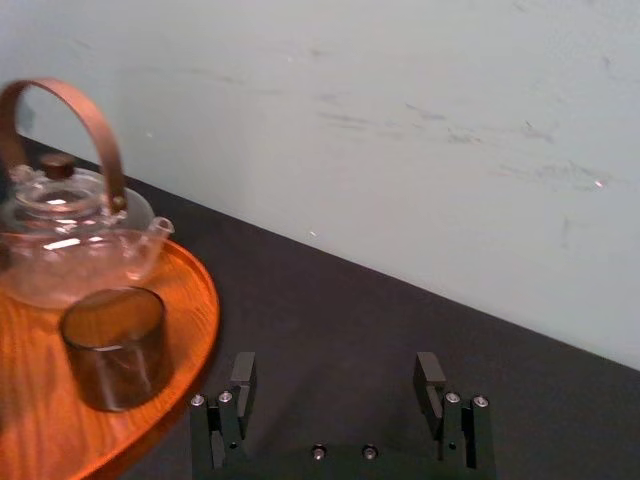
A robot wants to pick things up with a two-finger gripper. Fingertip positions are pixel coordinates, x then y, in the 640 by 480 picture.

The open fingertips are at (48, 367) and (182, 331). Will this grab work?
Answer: Yes

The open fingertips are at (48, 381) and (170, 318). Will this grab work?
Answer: Yes

